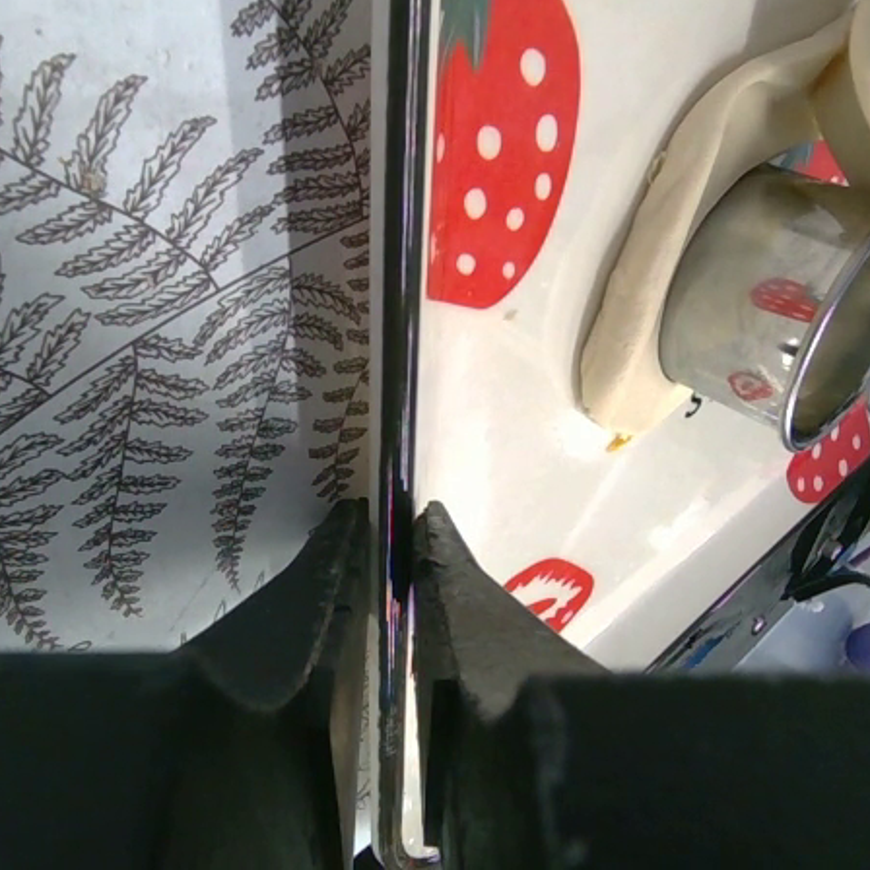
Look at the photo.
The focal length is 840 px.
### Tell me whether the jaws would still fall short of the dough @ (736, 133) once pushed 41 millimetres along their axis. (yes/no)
Yes.

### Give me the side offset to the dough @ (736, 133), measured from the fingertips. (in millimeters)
71 right

